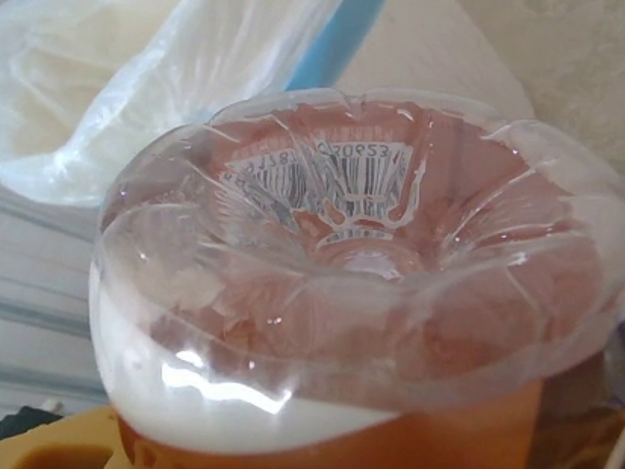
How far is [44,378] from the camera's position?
29.73 inches

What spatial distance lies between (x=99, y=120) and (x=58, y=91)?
0.532ft

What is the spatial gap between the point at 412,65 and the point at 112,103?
0.159 m

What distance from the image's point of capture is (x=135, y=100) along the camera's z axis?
25.8 cm

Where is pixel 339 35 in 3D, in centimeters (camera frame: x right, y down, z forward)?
(1.3, -9.5, 27.9)

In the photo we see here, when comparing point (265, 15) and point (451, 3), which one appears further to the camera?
point (451, 3)

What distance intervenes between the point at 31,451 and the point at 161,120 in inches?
8.17

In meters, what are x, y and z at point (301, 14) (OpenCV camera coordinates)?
(-0.005, -0.098, 0.262)

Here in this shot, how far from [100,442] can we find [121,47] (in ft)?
1.430

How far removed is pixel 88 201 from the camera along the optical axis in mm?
313

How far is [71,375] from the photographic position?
2.543 ft

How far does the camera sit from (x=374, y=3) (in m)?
0.293

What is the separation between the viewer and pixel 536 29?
1.601 ft

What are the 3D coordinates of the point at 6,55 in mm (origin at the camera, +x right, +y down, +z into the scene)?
(-203, -120, 404)

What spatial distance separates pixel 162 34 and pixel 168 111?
1.28 inches

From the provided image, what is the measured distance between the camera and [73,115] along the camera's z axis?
39.9 centimetres

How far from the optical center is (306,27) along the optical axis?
0.266 m

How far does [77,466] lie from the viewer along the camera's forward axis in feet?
0.237

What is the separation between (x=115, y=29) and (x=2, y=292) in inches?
15.89
